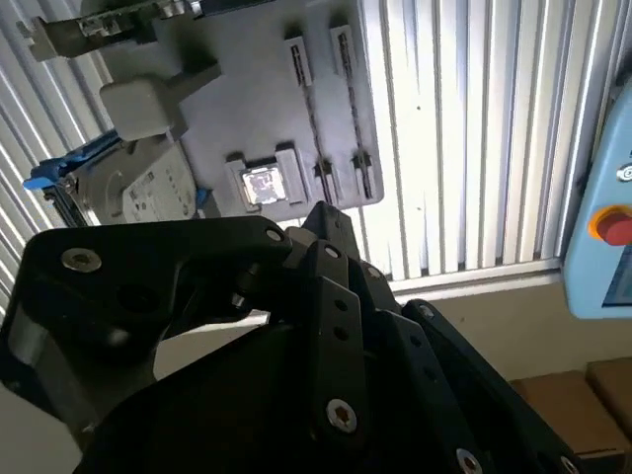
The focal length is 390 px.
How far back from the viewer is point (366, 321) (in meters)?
0.10

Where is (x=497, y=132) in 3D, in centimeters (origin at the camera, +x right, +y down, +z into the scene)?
(16.3, -9.3, 34.8)

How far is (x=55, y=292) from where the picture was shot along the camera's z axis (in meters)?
0.07

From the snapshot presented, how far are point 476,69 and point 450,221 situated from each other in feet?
0.47

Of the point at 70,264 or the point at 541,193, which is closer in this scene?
the point at 70,264

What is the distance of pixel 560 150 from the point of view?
35.6 centimetres

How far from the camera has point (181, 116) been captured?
12.97 inches

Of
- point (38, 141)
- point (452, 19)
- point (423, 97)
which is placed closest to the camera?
point (452, 19)

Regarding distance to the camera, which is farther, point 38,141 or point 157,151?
point 38,141

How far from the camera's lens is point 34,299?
0.07 m

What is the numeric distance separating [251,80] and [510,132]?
231mm

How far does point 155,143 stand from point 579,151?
0.37m

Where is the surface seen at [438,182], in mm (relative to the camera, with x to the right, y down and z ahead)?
(118, -52, 373)

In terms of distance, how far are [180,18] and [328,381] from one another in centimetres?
31.6

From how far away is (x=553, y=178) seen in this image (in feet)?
1.21

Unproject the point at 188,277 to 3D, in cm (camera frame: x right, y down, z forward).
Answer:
(-2.9, 1.0, 9.0)

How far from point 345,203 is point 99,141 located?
21.1 centimetres

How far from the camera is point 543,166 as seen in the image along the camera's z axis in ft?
1.20

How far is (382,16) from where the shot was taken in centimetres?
30.1

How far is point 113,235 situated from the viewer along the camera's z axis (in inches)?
3.17

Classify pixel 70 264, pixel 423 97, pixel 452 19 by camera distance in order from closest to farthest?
pixel 70 264
pixel 452 19
pixel 423 97

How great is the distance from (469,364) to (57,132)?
1.285 feet

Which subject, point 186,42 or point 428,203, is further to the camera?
point 428,203
